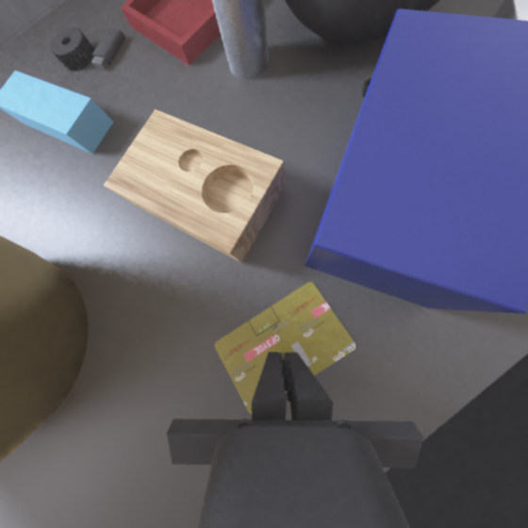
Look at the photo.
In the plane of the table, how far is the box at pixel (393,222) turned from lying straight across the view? 69°.
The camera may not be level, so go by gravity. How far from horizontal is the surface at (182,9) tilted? 0°.
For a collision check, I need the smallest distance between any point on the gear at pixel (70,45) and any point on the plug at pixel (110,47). 0.8 centimetres.
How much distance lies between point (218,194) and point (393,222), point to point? 11.2 centimetres.
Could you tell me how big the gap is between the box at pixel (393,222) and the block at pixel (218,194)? 3.6 centimetres.
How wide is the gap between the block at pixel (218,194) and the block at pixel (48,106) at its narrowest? 7.4 centimetres.
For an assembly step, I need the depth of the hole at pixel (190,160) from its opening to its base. 0.4 centimetres.
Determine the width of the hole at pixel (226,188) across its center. 3.6 centimetres.
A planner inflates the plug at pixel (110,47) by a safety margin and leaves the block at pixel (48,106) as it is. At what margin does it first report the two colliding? 5.0 centimetres.
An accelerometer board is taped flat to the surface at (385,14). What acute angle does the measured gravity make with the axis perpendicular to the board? 72°.
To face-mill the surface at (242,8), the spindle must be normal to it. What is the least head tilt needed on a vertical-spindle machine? 89°.
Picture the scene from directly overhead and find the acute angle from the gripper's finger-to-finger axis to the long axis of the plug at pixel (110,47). 69°.
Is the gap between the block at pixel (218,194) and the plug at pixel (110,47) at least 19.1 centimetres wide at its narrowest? Nope.
